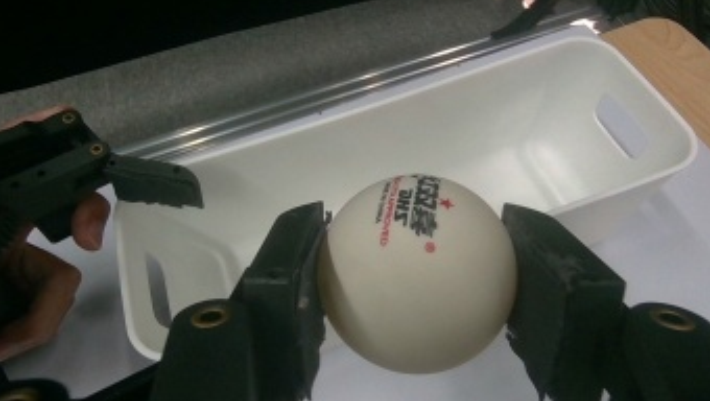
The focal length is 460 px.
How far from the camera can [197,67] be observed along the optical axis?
1.397 meters

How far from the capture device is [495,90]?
272mm

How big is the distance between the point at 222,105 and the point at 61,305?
3.793 feet

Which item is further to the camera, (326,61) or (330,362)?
(326,61)

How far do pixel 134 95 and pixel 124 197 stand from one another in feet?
4.290

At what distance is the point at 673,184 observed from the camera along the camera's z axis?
1.021 ft

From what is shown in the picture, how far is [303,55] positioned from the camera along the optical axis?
1384 millimetres

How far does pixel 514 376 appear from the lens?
0.256 metres

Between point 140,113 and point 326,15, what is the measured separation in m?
0.639

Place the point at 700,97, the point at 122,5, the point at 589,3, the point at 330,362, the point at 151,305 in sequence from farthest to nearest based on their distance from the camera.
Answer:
the point at 589,3 > the point at 122,5 > the point at 700,97 > the point at 330,362 > the point at 151,305

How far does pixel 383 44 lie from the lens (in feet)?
4.515

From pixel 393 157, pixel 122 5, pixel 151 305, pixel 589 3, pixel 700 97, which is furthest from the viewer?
pixel 589 3

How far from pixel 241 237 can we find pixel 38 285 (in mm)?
112

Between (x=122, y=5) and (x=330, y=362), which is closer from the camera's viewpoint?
(x=330, y=362)

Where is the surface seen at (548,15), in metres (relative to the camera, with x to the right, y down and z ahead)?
(0.555, -0.530, 1.302)

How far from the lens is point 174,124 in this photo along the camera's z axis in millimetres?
1298

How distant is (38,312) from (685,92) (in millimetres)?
486

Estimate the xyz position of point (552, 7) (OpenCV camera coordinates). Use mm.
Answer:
(554, -542, 1273)

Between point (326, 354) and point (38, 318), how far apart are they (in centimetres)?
15.1

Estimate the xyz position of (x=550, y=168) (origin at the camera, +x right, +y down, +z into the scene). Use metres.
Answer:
(0.140, -0.023, 0.322)

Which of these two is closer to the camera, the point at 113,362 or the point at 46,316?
the point at 46,316

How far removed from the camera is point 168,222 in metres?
0.256

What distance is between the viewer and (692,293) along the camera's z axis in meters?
0.272
